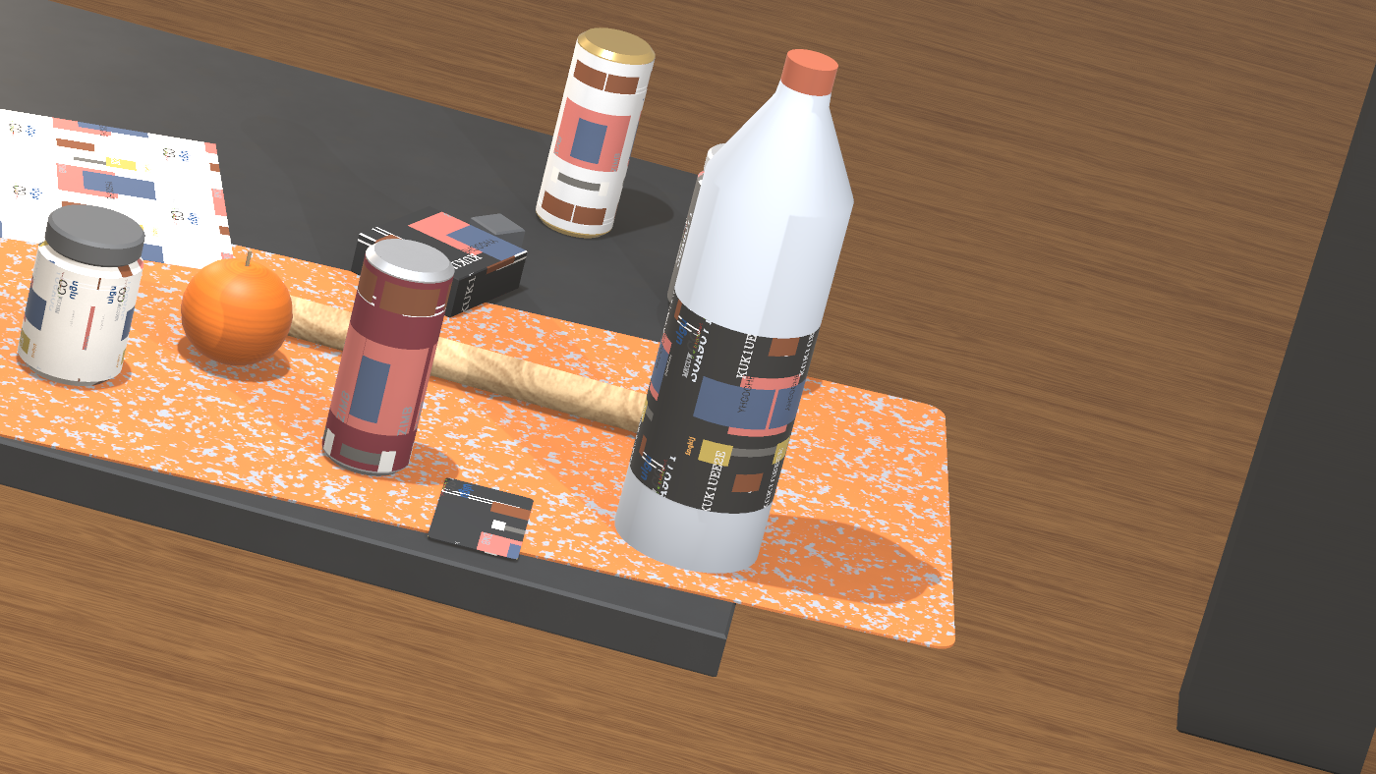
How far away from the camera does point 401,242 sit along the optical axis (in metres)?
3.028

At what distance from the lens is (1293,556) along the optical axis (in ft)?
16.328

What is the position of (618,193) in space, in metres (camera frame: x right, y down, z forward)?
(-0.046, -0.130, 3.458)

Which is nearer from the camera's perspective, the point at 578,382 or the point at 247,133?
the point at 578,382

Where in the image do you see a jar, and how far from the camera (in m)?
[83, 296], 3.031 m

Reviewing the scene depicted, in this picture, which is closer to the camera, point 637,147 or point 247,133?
point 247,133

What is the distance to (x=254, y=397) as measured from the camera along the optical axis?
3.107 meters

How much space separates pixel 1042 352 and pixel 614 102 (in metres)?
2.497

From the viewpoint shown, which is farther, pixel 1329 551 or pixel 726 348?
pixel 1329 551

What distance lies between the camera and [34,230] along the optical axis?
10.674 feet

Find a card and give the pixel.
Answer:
(481, 519)

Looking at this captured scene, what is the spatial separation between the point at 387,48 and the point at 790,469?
3.116 m

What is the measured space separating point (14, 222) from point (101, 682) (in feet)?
4.711

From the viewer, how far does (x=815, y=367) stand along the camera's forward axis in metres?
5.672

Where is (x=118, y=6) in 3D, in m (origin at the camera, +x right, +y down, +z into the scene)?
(-0.679, -0.454, 6.163)

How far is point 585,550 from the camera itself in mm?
3024

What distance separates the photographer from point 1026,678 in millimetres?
5095

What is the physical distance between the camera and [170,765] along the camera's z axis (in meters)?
4.533

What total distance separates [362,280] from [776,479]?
0.271 metres
